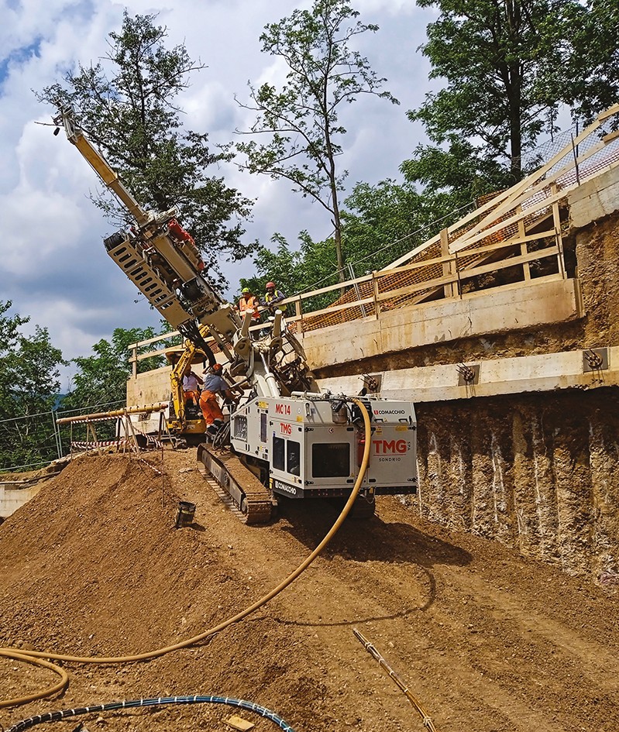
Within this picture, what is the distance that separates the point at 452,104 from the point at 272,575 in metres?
19.0

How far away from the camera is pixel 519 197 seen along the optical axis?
554 inches

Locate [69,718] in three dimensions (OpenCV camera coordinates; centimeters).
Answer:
(-213, 313, 586)

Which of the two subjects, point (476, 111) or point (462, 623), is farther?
point (476, 111)

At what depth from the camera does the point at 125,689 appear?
6496 mm

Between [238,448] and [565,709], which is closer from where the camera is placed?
[565,709]

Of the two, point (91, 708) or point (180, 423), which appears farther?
point (180, 423)

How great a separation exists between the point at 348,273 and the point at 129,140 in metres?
9.72

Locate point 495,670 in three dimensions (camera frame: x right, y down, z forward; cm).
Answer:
(184, 302, 655)

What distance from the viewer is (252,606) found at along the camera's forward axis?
23.1 ft

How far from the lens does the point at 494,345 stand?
35.2 feet

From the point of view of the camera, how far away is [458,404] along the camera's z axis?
428 inches

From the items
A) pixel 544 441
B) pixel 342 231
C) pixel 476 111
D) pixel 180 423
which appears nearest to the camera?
pixel 544 441

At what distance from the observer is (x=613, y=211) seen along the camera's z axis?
9.05 m

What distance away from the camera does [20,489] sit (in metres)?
18.0

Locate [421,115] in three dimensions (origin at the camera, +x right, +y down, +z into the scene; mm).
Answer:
(3999, -8907, 23500)

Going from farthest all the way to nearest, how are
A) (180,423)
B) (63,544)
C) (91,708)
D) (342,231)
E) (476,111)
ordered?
(342,231), (476,111), (180,423), (63,544), (91,708)

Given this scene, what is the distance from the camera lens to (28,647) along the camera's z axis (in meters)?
7.61

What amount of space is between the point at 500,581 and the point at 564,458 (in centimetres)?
190

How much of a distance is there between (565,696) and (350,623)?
2.19 metres

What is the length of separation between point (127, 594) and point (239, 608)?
6.55 feet

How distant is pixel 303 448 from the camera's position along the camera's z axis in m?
8.41

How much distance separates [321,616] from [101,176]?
8.03 meters
